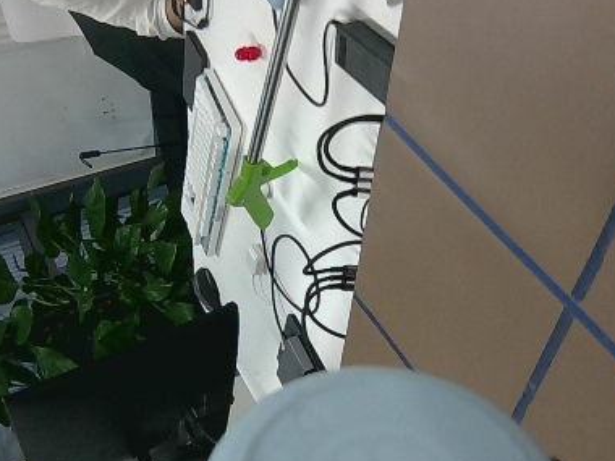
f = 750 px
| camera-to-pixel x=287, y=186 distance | 110.5 cm |
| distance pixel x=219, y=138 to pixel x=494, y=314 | 71.3 cm |
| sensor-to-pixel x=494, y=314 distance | 61.0 cm |
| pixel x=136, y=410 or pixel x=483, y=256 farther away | Pixel x=136, y=410 |
